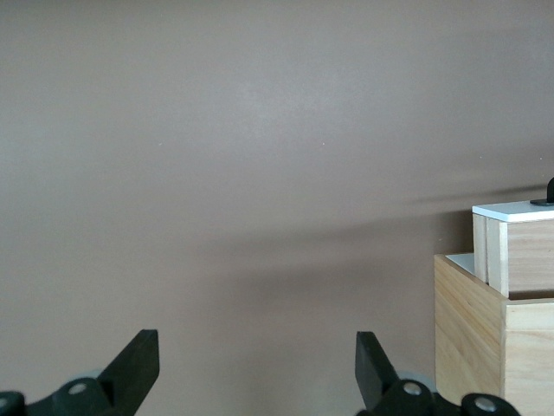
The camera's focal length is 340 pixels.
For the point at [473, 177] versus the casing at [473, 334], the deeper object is the point at [473, 177].
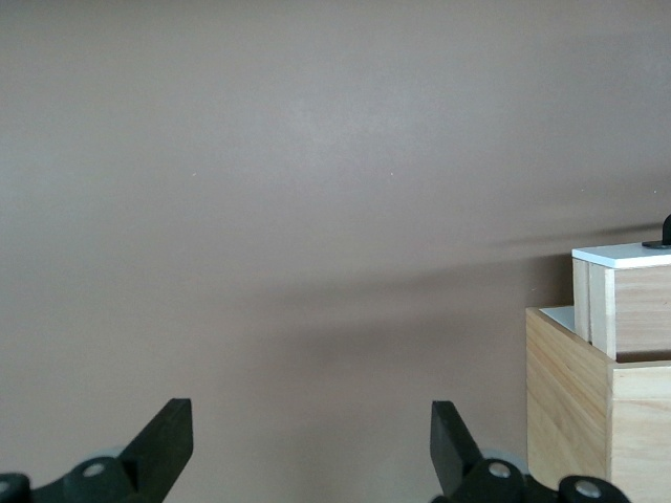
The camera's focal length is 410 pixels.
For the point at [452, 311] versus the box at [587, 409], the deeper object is the point at [452, 311].
